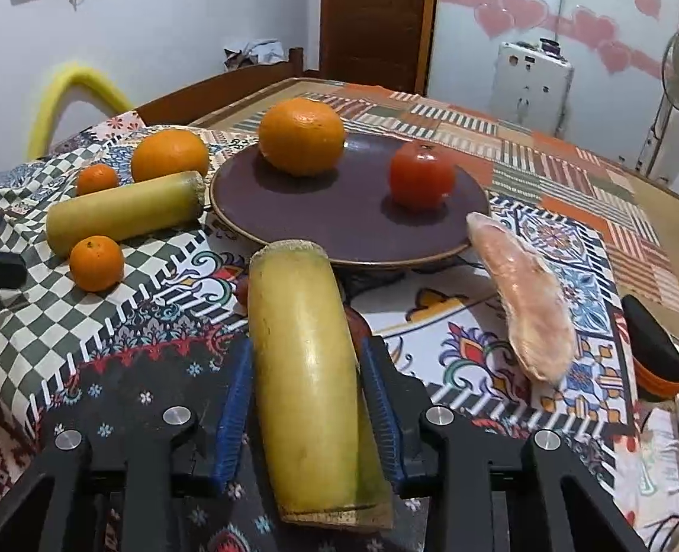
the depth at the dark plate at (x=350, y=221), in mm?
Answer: The camera is 239 mm from the dark plate at (x=350, y=221).
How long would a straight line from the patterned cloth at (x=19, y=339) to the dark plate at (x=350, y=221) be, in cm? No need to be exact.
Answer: Just about 22 cm.
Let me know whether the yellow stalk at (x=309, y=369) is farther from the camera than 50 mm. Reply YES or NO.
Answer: YES.
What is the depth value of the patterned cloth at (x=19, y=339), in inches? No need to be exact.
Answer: 6 in from the camera.
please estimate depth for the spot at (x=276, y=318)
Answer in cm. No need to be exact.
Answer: Depth: 13 cm.
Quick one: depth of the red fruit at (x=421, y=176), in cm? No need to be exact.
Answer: It's about 23 cm away.
